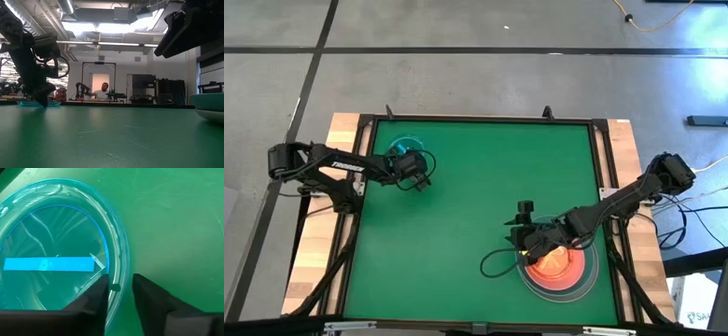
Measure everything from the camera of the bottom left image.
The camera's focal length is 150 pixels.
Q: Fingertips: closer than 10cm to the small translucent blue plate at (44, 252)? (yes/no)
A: Yes.
